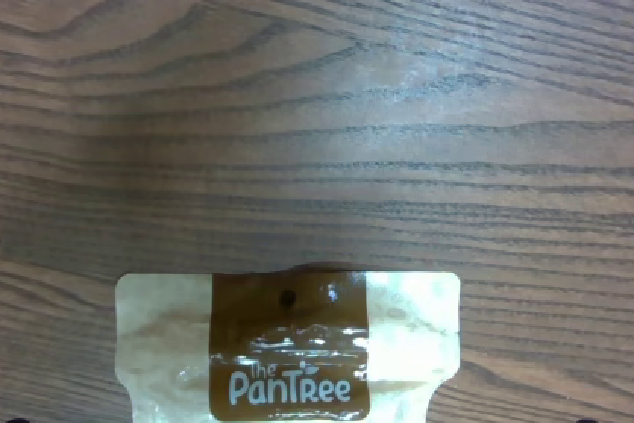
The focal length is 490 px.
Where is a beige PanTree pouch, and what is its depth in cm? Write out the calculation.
Position in the image: (284, 366)
Opposite edges: (134, 408), (426, 408)
Size in pixels = 426 - 134 = 292 px
Physical size ≈ 13.8 cm
Distance from the camera = focal length × physical size / size in pixels = 490 × 13.8 / 292 = 23.2 cm
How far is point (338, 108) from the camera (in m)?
0.203
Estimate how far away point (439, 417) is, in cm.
24.9
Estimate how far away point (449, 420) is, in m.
0.249
